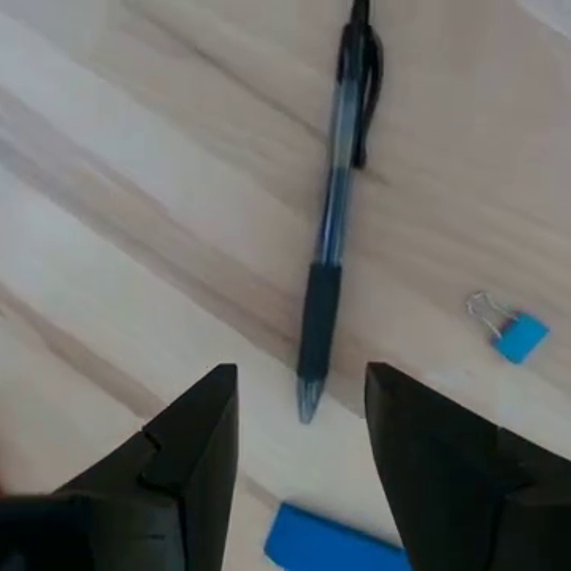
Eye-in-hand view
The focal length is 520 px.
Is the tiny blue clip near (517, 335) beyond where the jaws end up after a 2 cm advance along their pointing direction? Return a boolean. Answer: True
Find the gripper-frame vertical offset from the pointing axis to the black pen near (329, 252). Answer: 0.9 cm up.
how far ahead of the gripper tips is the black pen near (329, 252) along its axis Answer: 6.7 cm.
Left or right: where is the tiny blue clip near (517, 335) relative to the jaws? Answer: Right.
